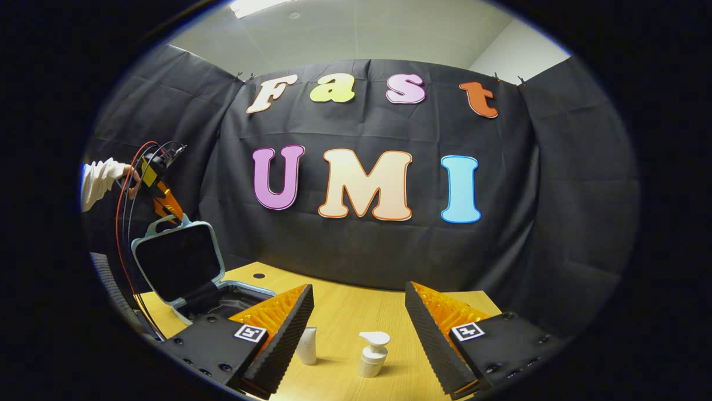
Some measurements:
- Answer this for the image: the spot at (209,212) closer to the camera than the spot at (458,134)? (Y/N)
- N.
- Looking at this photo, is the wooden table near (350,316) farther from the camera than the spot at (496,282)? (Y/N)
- N.
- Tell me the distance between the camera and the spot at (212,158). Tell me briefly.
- Somewhere near 904 mm.
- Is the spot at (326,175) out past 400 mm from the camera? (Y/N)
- Y.
